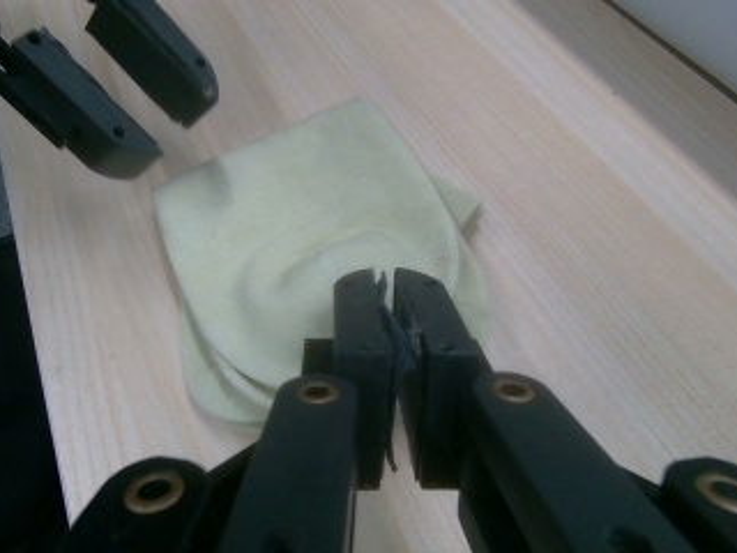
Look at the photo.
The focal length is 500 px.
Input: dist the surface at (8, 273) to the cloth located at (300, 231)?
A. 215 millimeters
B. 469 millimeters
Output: A. 215 millimeters
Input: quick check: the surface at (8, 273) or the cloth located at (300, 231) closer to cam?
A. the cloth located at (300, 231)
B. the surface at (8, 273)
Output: A. the cloth located at (300, 231)
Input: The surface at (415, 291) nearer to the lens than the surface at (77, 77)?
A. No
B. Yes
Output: B. Yes
